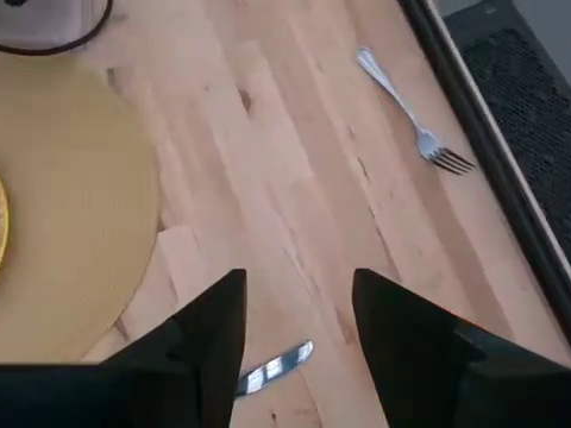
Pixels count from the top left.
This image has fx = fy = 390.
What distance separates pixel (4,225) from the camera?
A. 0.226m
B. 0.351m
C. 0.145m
B.
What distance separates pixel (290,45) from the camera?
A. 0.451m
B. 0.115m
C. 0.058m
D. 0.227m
A.
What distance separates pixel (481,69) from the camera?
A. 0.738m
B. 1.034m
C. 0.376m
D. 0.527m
A.
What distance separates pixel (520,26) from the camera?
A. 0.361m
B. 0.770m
B.
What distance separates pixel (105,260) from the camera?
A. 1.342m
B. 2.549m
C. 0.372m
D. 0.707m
C.
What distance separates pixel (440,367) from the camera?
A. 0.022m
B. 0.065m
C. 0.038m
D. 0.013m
B.
